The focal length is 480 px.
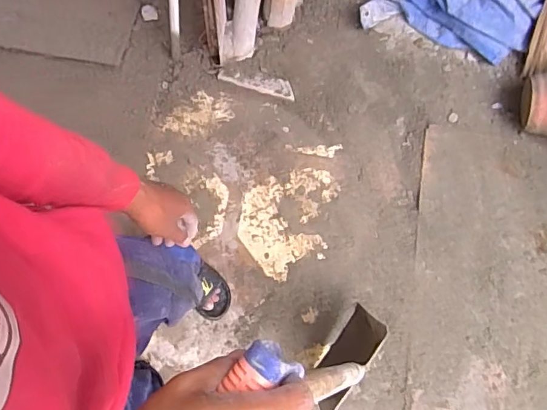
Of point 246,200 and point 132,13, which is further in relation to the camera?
point 132,13

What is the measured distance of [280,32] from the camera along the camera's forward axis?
4.906 feet

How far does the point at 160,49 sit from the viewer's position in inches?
58.19

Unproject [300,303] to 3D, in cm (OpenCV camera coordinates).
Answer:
(7.2, 26.4, 129.2)

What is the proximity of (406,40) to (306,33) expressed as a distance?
0.311 m

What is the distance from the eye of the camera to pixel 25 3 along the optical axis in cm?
150.1

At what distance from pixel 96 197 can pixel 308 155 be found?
97.9 cm

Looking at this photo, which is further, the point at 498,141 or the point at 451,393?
the point at 498,141

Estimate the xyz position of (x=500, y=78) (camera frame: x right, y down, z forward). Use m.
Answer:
(0.677, -0.377, 1.452)

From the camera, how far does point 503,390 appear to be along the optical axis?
121.6cm

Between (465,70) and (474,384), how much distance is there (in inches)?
35.37

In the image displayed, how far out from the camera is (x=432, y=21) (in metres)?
1.457

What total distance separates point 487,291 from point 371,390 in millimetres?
406

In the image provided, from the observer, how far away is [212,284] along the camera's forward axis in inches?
49.01

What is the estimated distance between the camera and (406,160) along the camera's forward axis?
4.613 ft

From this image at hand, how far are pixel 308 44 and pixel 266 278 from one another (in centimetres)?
73.3

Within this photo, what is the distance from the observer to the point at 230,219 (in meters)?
1.352

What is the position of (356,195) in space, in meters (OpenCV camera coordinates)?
(0.237, -0.027, 1.381)

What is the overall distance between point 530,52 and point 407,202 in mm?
585

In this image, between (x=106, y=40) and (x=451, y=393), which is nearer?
(x=451, y=393)

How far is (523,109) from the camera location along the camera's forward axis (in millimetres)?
1417
